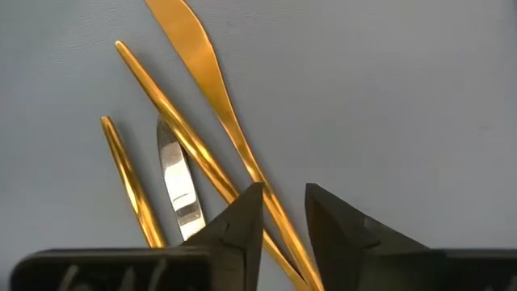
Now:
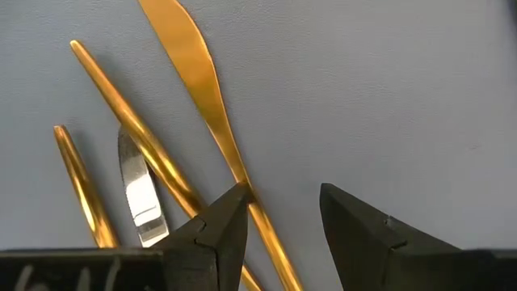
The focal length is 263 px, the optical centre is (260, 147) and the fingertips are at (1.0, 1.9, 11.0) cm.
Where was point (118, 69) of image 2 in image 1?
[155, 65]
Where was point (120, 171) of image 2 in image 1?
[159, 156]
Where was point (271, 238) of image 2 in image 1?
[284, 224]
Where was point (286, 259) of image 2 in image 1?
[298, 242]
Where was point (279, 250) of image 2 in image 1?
[292, 235]
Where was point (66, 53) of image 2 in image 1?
[110, 52]
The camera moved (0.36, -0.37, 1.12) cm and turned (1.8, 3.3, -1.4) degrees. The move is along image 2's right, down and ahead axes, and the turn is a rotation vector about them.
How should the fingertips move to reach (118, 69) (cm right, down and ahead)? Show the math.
Match in image 1: (155, 65)
Lens distortion: small
Without the rotation = (155, 65) rotated by (-1.8, -3.3, 1.4) degrees = (140, 69)
Shift in x = 140 - 118 = 22 px
Pixels from centre = 140 - 260 = -120 px
Depth = (focal length × move right - pixels from centre × move ahead) / shift = (263 × 0.36 - (-120) × 1.12) / 22 = (94.68 - (-134.4)) / 22 = 229.08 / 22 = 10.4 cm
Right of the camera = (x - centre x) × depth / focal length = (118 - 260) × 10.4 / 263 = -5.6 cm
Down from the camera = (y - centre y) × depth / focal length = (69 - 147) × 10.4 / 263 = -3.1 cm
From the fingertips = (right, down, depth) - fingertips = (-5.6, -3.1, 10.4) - (1.0, 1.9, 11.0) = (-6.6, -5.0, -0.6) cm
If I closed now, would that point be between the fingertips? no
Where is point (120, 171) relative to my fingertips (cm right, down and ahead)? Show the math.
Match in image 1: (159, 156)
Lens distortion: small
Without the rotation = (159, 156) rotated by (-1.8, -3.3, 1.4) degrees = (141, 162)
Shift in x = 141 - 120 = 21 px
Pixels from centre = 141 - 260 = -119 px
Depth = (focal length × move right - pixels from centre × move ahead) / shift = (263 × 0.36 - (-119) × 1.12) / 21 = (94.68 - (-133.28)) / 21 = 227.96 / 21 = 10.9 cm
Right of the camera = (x - centre x) × depth / focal length = (120 - 260) × 10.9 / 263 = -5.8 cm
Down from the camera = (y - centre y) × depth / focal length = (171 - 147) × 10.9 / 263 = 1.0 cm
From the fingertips = (right, down, depth) - fingertips = (-5.8, 1.0, 10.9) - (1.0, 1.9, 11.0) = (-6.8, -0.9, -0.1) cm
If I closed now, would that point be between the fingertips? no
